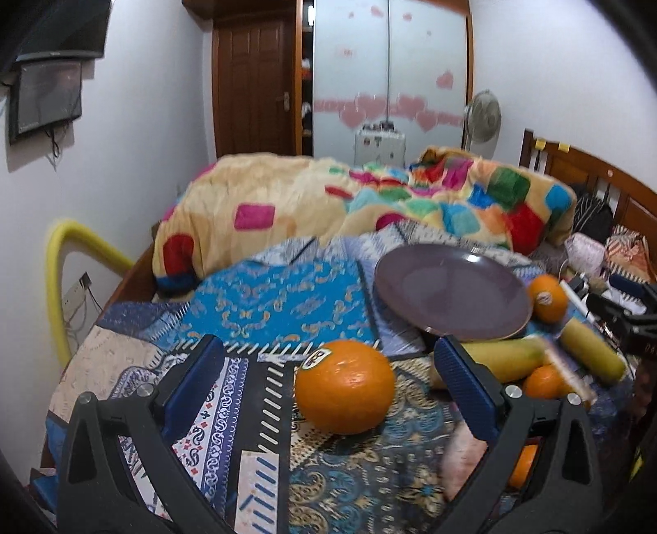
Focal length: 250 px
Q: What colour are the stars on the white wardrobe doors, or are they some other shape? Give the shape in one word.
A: Hearts
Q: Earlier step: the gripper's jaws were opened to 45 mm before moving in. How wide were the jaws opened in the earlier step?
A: The jaws were opened to 45 mm.
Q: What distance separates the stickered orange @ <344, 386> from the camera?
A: The camera is 13.0 cm from the stickered orange @ <344, 386>.
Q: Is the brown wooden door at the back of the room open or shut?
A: The brown wooden door looks shut.
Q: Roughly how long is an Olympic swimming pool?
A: 50 metres
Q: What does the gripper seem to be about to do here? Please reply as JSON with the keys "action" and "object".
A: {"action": "pick up", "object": "orange"}
